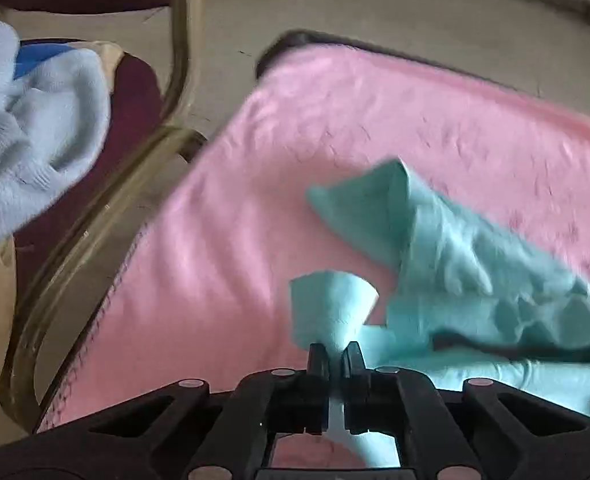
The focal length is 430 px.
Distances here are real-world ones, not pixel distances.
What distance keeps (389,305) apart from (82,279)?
214 mm

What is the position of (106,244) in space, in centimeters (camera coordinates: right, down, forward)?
(-14.4, 0.3, 30.3)

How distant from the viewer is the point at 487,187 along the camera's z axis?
1.118ft

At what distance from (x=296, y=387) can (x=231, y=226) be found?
21.7cm

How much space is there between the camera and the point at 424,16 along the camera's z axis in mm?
1378

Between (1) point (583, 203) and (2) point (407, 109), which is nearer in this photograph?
(1) point (583, 203)

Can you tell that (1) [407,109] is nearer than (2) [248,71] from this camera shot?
Yes

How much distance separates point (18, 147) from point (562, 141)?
48.4 cm

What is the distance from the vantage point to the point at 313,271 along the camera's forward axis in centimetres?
28.6

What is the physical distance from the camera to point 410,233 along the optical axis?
276 mm

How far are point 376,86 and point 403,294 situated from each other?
0.255 m

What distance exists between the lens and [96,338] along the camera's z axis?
0.255 m

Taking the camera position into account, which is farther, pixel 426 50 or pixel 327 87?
pixel 426 50

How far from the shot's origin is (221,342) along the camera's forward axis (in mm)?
257

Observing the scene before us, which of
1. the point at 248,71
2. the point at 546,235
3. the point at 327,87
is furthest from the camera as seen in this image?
the point at 248,71

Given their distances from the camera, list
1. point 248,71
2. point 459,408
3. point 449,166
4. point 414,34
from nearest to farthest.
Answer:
point 459,408
point 449,166
point 248,71
point 414,34

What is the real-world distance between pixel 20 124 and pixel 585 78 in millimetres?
1708

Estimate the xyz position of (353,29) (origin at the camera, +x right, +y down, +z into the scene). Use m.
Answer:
(0.177, -0.690, 1.267)

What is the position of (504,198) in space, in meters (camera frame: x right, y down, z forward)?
(0.179, -0.037, 0.334)

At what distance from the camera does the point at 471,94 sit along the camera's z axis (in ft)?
1.385

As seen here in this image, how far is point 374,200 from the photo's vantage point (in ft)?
1.010

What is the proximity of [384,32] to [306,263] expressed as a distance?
1239mm

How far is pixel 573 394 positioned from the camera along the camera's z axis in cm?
20.3
